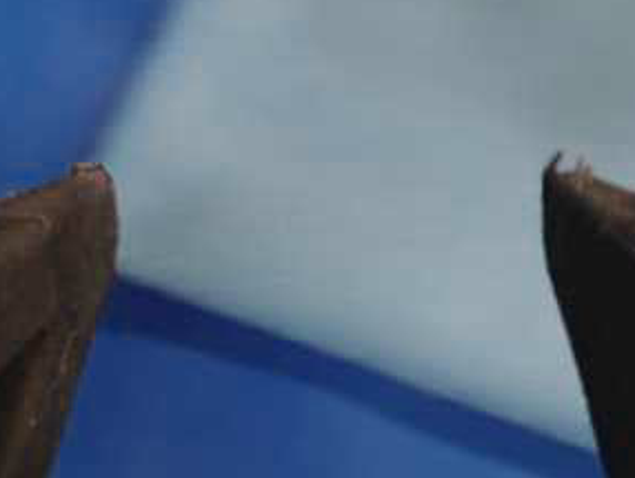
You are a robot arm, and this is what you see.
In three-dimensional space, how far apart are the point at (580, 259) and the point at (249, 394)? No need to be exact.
10 centimeters.
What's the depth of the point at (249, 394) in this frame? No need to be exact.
24 centimeters.
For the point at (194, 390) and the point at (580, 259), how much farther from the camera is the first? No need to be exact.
10 centimeters.
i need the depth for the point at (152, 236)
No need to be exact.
26 centimeters.
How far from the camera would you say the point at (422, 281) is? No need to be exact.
25 centimeters.
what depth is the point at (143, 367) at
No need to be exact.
25 centimeters.
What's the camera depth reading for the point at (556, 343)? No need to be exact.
24 centimeters.
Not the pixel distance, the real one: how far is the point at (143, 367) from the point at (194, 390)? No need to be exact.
1 centimeter.
